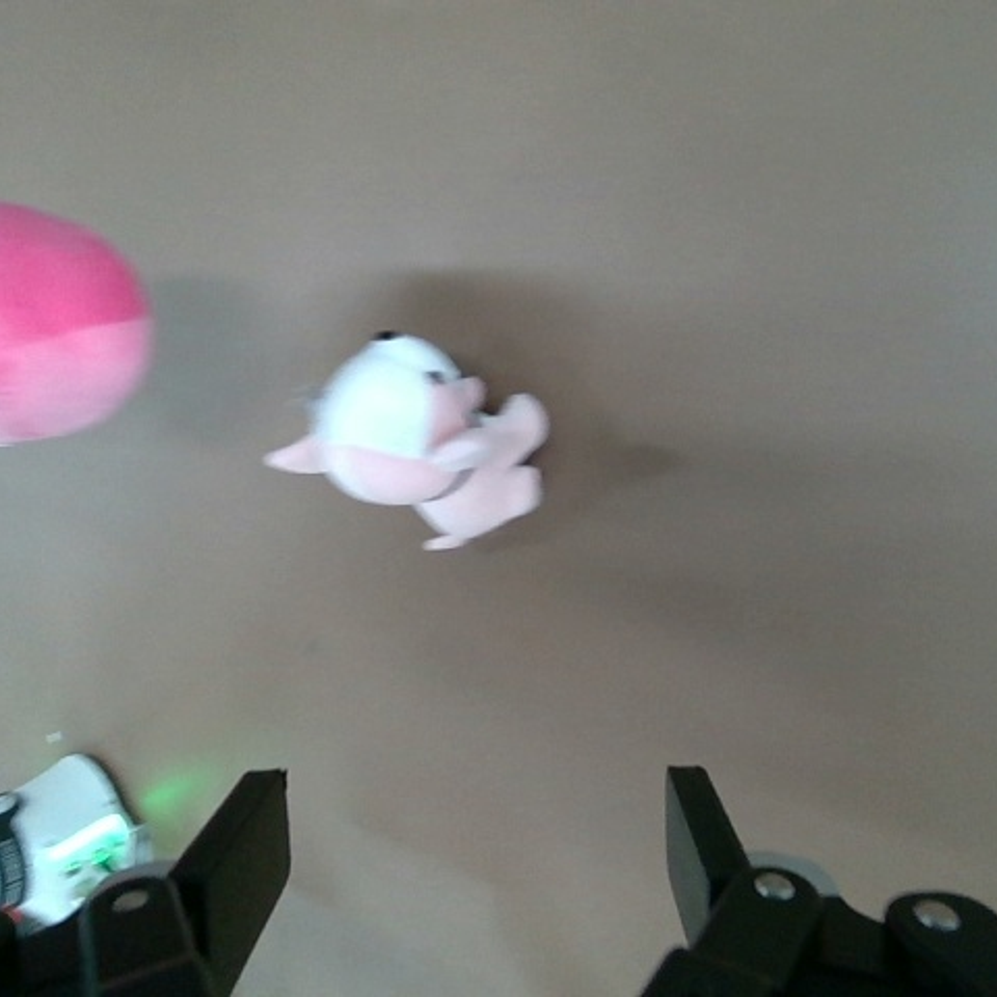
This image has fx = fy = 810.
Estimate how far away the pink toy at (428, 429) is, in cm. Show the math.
True size ~ 10.0 cm
Endpoints: (390, 503), (459, 373)
Apparent size = sqrt((459 - 390)**2 + (503 - 373)**2) = 147 px
Depth = focal length * true size / apparent size = 810 * 10.0 / 147 = 55.1 cm
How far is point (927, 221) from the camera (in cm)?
47.5
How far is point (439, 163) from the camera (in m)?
0.639
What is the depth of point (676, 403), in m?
0.571
